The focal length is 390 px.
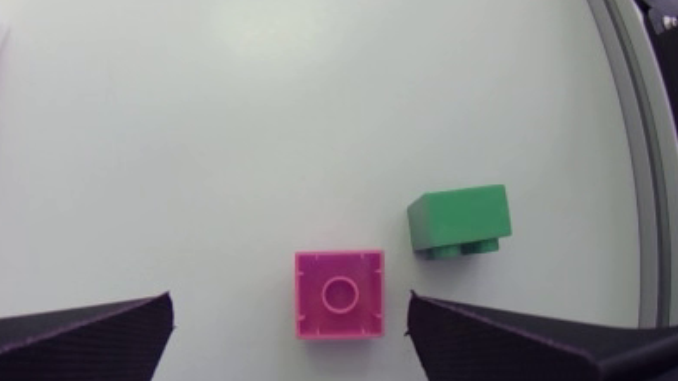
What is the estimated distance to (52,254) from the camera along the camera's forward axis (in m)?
0.15

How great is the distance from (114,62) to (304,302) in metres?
0.16

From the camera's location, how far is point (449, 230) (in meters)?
0.13

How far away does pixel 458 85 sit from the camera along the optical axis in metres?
0.18

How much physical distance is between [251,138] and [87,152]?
8.5 cm

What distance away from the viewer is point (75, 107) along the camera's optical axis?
0.17m

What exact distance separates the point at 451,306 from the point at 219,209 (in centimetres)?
10.7

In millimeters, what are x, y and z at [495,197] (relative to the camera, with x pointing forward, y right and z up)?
(133, 57, -2)

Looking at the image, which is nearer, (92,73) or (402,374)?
(402,374)

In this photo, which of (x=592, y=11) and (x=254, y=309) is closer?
(x=254, y=309)

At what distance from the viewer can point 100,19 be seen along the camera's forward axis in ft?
0.59

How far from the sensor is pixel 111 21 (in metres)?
0.18

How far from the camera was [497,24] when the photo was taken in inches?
7.29

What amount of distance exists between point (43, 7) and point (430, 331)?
0.928ft

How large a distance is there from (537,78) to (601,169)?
0.06 meters

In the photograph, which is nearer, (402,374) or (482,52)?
(402,374)

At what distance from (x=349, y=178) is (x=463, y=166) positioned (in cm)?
5.2

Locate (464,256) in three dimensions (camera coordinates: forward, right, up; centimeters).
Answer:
(16.1, 5.5, -2.8)

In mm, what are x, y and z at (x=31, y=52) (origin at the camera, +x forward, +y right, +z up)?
(176, -186, 89)

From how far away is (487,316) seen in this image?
0.08 m

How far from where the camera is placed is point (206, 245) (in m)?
0.16
